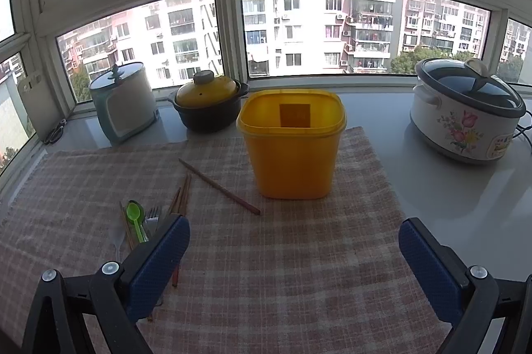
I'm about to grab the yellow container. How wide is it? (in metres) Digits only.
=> 0.128
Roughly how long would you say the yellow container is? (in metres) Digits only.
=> 0.182
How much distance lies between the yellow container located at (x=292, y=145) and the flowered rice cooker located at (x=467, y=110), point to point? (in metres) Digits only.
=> 0.333
